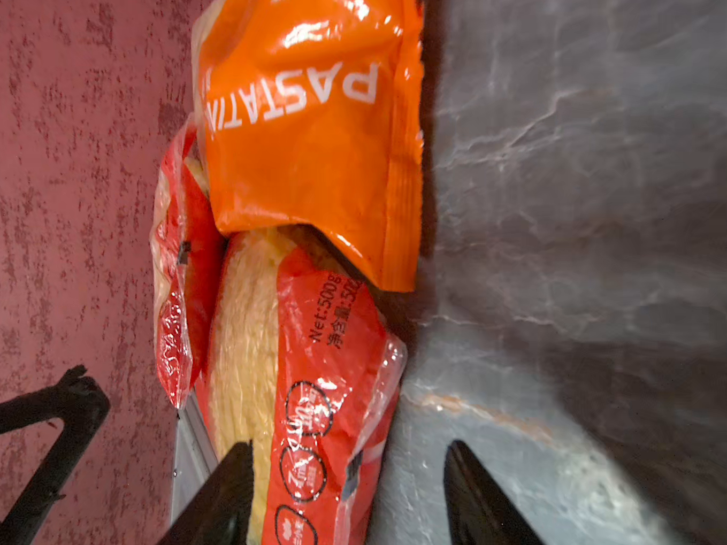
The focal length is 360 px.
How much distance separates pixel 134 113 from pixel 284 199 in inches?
14.74

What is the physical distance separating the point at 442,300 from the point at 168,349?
0.642 feet

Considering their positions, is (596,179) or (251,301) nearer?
(596,179)

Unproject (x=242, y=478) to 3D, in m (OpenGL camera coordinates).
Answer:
(-0.030, -0.048, -0.090)

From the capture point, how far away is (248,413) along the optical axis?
6.91 inches

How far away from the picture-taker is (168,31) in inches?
16.07

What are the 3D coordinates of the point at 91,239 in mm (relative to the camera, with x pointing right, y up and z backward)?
(-323, 37, -407)

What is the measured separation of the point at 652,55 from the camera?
0.305 feet

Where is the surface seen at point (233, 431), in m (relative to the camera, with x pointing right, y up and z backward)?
(-0.070, -0.079, -0.192)

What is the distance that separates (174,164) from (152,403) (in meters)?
0.391

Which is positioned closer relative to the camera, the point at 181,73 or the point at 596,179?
the point at 596,179

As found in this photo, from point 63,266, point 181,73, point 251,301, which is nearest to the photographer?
point 251,301

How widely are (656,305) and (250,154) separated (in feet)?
0.522

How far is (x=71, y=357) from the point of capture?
0.421m

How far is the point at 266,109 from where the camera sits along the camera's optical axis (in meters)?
0.158

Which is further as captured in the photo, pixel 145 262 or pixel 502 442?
pixel 145 262

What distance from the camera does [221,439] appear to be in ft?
0.703

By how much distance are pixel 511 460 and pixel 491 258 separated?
6.2cm

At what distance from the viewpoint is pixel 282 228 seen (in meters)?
0.185

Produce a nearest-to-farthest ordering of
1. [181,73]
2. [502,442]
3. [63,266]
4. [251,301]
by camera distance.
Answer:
1. [502,442]
2. [251,301]
3. [63,266]
4. [181,73]

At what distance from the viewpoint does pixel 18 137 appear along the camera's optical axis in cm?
34.8

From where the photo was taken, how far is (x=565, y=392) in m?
0.110

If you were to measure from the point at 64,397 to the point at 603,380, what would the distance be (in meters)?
0.177
